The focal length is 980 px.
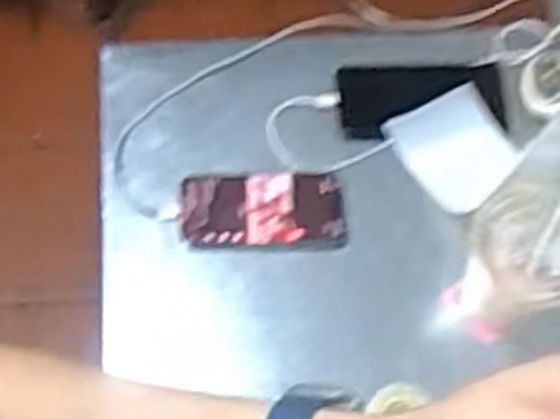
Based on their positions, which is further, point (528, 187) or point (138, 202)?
point (138, 202)

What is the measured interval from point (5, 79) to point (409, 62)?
1007 millimetres

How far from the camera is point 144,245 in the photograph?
2.799ft

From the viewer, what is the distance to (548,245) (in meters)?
0.765

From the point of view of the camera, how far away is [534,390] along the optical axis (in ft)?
1.251

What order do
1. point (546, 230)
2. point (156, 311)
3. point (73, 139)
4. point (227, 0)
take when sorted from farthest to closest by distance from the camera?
point (227, 0), point (73, 139), point (156, 311), point (546, 230)

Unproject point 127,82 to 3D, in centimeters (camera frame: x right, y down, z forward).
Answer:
(-14.4, -12.0, 92.0)

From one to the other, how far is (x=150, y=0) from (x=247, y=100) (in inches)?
46.30

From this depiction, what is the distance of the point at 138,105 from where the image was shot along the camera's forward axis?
912 mm

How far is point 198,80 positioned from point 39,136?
87.4 centimetres

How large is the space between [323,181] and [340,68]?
0.124m

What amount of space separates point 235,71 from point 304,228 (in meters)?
0.171

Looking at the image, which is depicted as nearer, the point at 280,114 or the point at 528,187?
the point at 528,187

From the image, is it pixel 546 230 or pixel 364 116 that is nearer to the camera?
pixel 546 230

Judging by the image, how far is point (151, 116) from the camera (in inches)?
35.72

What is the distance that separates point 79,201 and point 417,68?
2.964ft

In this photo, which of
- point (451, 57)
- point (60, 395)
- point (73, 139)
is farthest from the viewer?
point (73, 139)

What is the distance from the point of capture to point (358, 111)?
918 millimetres

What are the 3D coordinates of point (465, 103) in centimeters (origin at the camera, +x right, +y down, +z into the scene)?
(16.6, -9.5, 90.5)

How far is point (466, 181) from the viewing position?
92.2cm

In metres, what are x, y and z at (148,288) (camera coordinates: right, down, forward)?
(-0.113, 0.069, 0.845)

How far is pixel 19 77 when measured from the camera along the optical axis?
1741 mm

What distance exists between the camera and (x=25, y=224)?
1.668m
